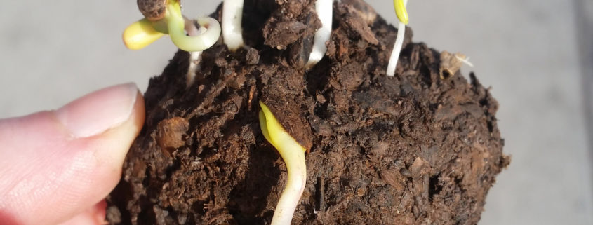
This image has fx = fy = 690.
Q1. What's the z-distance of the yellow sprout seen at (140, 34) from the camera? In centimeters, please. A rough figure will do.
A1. 11 cm

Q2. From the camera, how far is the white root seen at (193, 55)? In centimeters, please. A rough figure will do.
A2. 12 cm

